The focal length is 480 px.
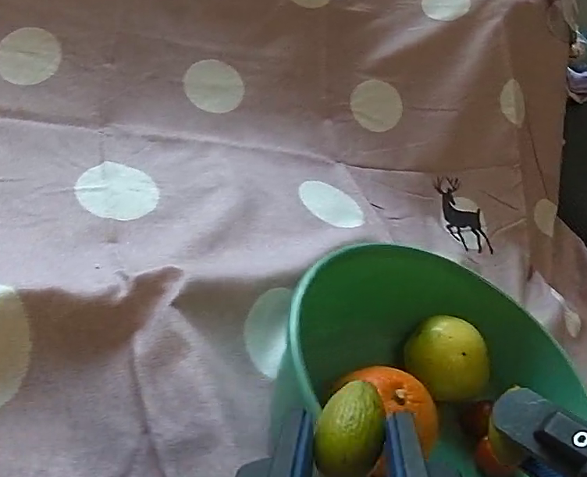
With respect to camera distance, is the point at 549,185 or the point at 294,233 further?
the point at 549,185

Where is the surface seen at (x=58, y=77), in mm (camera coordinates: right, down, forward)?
(-212, -149, 378)

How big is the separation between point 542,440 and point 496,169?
49.2 centimetres

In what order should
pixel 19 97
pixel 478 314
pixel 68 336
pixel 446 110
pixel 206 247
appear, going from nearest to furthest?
pixel 68 336 → pixel 478 314 → pixel 206 247 → pixel 19 97 → pixel 446 110

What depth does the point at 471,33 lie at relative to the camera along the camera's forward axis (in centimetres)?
54.5

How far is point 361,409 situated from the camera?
0.376ft

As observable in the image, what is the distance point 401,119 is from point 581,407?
397mm

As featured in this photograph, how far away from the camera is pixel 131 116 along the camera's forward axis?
405mm

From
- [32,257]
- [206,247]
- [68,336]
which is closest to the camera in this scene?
[68,336]

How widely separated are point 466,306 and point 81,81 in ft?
1.217

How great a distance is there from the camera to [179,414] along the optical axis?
199mm

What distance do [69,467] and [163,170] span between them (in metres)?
0.249

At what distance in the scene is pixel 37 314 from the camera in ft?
0.688

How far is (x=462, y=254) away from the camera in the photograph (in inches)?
19.11

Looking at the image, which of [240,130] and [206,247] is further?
[240,130]

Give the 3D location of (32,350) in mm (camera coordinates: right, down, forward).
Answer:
(-129, 50, 205)

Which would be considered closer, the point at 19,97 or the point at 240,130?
the point at 19,97

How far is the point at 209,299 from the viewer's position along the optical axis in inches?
10.01

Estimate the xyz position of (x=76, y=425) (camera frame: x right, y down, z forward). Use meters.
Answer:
(-0.104, 0.083, 0.195)

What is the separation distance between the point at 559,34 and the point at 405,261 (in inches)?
20.29

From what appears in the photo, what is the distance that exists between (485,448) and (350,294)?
12.6cm

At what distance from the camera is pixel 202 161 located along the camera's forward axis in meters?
0.405

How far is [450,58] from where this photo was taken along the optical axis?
0.550m
